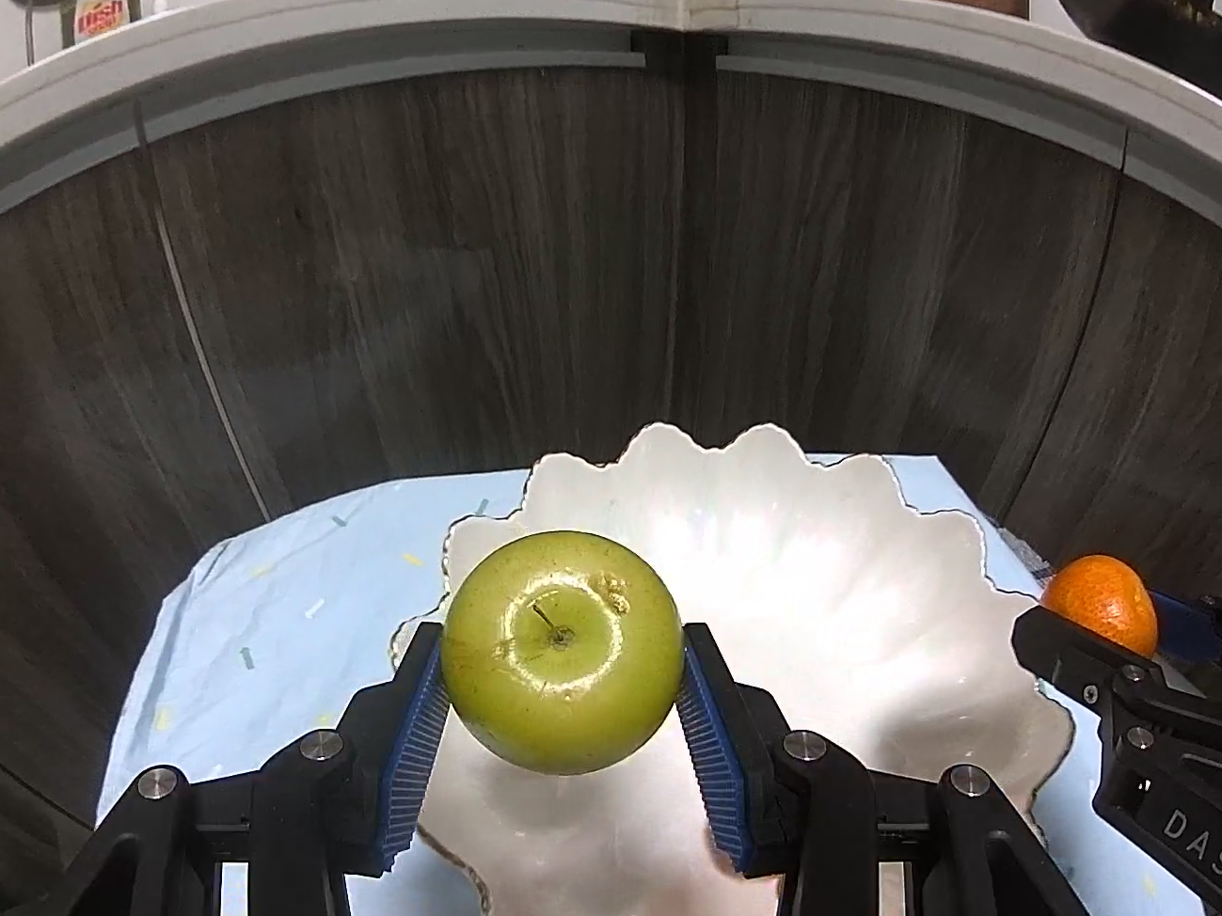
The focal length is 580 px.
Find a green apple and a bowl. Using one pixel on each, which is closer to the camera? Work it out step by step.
Green apple: pixel (560, 637), depth ≈ 9.5 cm
Bowl: pixel (852, 603), depth ≈ 28.1 cm
Depths: 9.5 < 28.1
Answer: green apple
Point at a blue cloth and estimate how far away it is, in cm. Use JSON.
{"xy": [257, 654], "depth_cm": 28.0}
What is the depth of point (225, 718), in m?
0.247
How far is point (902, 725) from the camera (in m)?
0.229
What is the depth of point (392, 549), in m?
0.343
